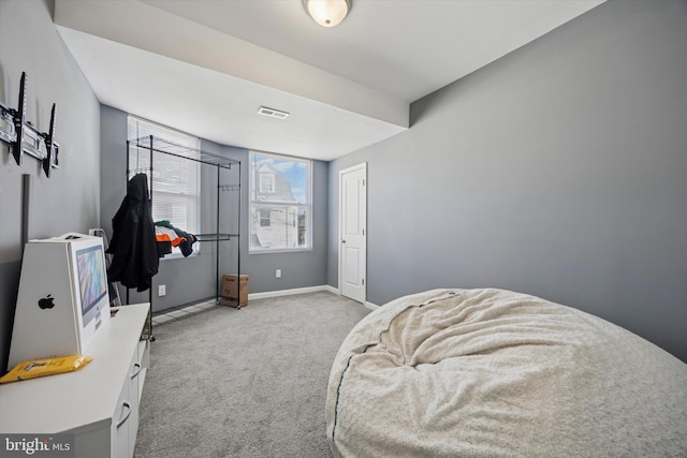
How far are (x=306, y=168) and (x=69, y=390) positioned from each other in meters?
4.20

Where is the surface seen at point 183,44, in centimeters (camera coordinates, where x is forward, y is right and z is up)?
(192, -120, 138)

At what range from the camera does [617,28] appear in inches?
64.6

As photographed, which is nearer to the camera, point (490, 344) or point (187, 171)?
point (490, 344)

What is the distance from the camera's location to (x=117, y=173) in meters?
2.79

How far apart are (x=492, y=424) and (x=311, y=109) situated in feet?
9.14

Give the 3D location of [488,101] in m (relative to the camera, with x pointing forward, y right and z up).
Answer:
(2.35, 1.33, 1.16)

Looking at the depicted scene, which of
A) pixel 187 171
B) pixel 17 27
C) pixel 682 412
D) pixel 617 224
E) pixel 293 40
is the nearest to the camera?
pixel 682 412

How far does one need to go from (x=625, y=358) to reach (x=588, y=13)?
2183 millimetres

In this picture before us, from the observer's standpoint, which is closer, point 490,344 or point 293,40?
point 490,344

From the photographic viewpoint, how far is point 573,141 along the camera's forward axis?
6.00 ft

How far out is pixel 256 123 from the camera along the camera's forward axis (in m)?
3.12

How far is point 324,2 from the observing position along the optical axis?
1713 millimetres

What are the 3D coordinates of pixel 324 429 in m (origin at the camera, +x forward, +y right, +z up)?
(1.55, -0.11, -1.21)

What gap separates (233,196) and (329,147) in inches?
65.7

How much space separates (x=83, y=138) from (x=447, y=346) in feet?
9.98

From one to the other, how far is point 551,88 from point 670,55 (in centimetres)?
57

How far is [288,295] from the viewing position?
445 centimetres

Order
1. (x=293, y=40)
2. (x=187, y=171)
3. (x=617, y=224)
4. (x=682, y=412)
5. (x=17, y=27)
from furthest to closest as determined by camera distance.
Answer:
(x=187, y=171) → (x=293, y=40) → (x=617, y=224) → (x=17, y=27) → (x=682, y=412)

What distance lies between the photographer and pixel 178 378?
2020 mm

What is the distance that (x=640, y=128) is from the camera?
1561 mm

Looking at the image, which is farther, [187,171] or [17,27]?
[187,171]

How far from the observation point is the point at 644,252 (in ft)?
5.07
